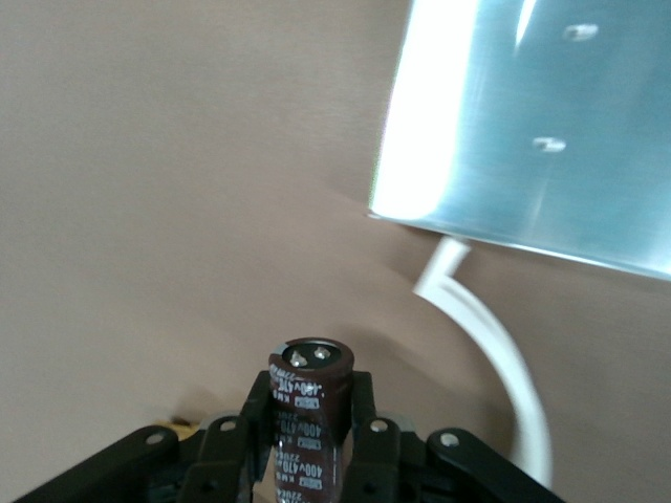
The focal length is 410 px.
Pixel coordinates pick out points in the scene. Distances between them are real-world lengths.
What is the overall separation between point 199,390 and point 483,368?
0.490ft

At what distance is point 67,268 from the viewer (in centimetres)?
23.7

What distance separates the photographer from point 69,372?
0.248 m

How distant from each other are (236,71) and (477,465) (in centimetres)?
18.7

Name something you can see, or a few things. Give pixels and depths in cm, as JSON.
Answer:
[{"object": "dark capacitor", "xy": [310, 414], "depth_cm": 13.6}]

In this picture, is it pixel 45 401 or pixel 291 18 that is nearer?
pixel 291 18

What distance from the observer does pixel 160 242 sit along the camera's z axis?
0.217 meters

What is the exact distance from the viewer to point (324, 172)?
187 mm

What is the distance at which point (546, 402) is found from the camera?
17.3 centimetres

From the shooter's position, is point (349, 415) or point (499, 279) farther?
point (499, 279)

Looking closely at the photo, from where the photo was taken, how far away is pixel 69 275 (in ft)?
0.779

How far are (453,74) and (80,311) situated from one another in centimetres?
23.8

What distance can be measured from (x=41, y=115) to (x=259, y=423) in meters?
0.219

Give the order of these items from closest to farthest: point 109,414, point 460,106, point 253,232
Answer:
1. point 460,106
2. point 253,232
3. point 109,414

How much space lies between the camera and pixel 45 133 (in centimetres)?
22.8

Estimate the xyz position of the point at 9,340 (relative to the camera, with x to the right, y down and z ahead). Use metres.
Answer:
(-0.211, 0.054, 0.258)

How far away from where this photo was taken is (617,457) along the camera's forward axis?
0.169 m

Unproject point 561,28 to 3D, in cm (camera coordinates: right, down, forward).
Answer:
(6.7, -6.8, 12.1)
